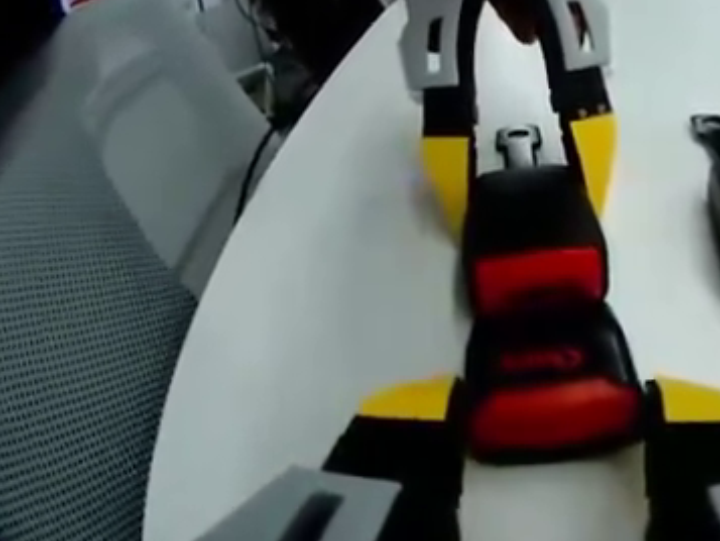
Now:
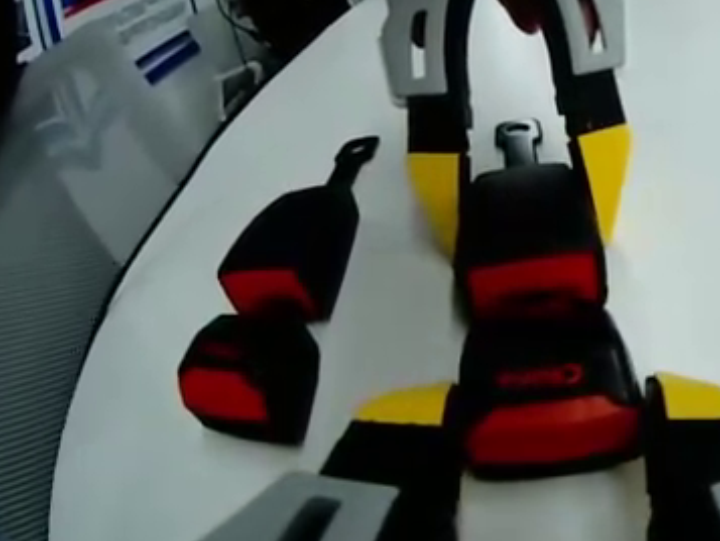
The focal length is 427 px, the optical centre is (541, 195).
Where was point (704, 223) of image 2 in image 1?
out of view
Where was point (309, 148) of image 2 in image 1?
hidden
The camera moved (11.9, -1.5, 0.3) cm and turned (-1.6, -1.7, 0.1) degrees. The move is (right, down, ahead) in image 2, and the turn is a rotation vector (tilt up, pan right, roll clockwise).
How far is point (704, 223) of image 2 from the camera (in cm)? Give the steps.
Same point in image 1: out of view, so can't triangulate
Depth ≈ 18.6 cm
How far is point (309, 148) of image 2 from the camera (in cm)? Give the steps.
Same point in image 1: hidden, so can't triangulate
Depth ≈ 28.9 cm
